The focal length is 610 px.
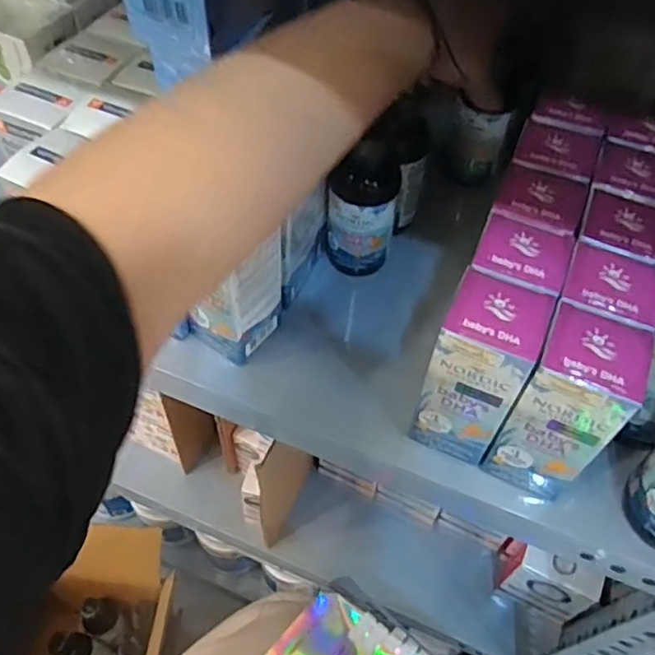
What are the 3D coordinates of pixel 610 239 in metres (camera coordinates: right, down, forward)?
(0.154, -0.048, 0.341)

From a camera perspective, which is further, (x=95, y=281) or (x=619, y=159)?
(x=619, y=159)

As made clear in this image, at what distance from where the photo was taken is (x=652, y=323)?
0.306 metres

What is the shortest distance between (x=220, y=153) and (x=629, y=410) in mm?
214

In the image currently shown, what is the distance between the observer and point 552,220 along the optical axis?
347mm

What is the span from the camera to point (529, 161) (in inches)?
14.97

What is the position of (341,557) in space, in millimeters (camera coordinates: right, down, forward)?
(16, 251, 657)

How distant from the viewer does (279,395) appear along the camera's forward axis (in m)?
0.407

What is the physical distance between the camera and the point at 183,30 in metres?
0.339

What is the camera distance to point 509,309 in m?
0.305

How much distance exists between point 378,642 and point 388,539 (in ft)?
0.716

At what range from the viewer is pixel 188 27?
337mm

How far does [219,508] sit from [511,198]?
48.7 cm

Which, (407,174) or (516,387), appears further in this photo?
(407,174)

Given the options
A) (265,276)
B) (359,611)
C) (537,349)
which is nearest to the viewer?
(537,349)

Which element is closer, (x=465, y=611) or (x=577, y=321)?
(x=577, y=321)

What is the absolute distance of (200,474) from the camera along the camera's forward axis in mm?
692

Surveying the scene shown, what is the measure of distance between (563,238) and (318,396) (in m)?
0.178

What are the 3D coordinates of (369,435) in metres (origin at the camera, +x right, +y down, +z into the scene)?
(0.028, 0.072, 0.407)

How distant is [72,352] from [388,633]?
373 mm

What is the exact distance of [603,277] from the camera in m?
0.323

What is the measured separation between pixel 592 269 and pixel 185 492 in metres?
0.522

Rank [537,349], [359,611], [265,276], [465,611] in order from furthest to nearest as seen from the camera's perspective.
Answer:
[465,611] > [359,611] > [265,276] > [537,349]
